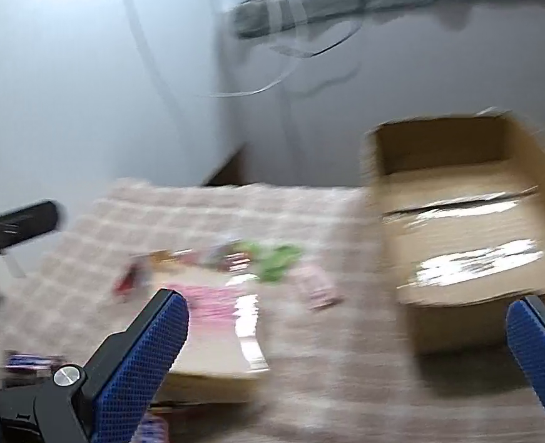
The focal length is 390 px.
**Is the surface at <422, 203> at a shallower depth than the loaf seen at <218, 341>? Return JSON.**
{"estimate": false}

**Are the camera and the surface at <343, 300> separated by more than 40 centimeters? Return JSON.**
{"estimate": false}

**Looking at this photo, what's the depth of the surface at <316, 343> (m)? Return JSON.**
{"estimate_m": 0.259}

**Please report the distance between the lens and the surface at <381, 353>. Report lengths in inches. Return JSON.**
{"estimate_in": 9.4}

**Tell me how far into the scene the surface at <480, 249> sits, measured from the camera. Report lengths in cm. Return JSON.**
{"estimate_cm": 28.1}

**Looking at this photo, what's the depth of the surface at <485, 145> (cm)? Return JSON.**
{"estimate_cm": 36.8}

